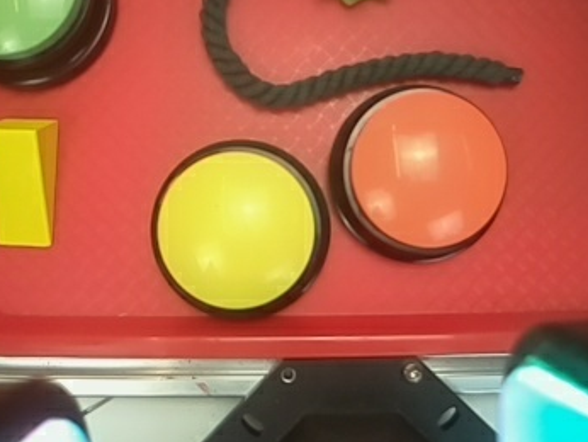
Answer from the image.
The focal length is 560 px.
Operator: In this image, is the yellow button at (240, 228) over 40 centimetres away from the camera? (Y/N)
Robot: N.
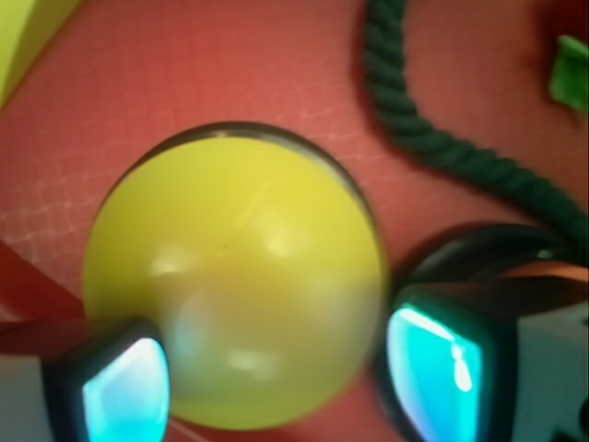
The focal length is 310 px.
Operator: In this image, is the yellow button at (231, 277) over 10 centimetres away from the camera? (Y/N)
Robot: N.
